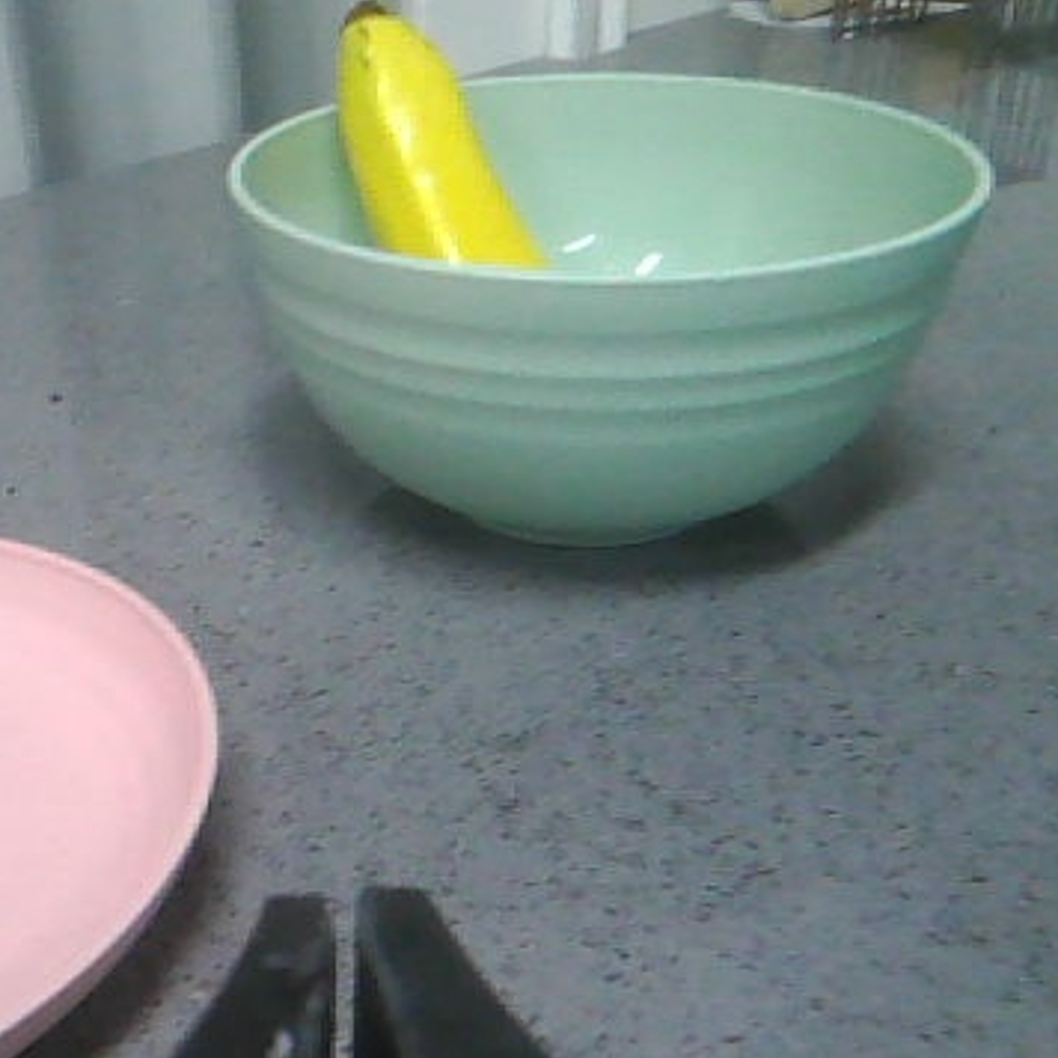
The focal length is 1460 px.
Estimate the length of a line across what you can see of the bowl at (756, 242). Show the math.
True span ≈ 16.6 cm
Edge pixels: (263, 309), (940, 309)
Span in the image = 940 - 263 = 677 px
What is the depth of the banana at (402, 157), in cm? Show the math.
True span ≈ 3.8 cm
Edge pixels: (356, 180), (474, 122)
Span in the image = sqrt((474 - 356)^2 + (180 - 122)^2) = 131 px
Distance = focal length * true span / span in the image = 1460 * 3.8 / 131 = 42.4 cm
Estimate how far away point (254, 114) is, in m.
0.823
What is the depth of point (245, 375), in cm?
52.0
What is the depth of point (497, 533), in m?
0.419
